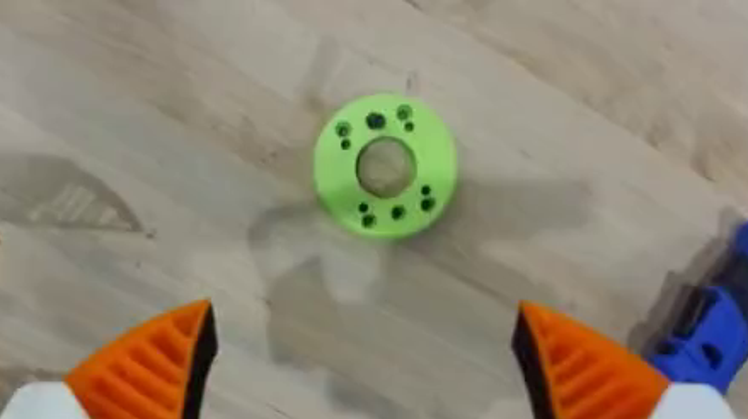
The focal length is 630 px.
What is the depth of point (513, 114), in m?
0.404
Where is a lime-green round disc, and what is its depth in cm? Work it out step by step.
Pixel: (387, 218)
Opposite edges: (385, 94), (385, 237)
Apparent size = 237 − 94 = 143 px
Physical size ≈ 8.7 cm
Distance = focal length × physical size / apparent size = 630 × 8.7 / 143 = 38.3 cm
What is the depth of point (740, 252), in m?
0.400
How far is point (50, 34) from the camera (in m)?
0.390
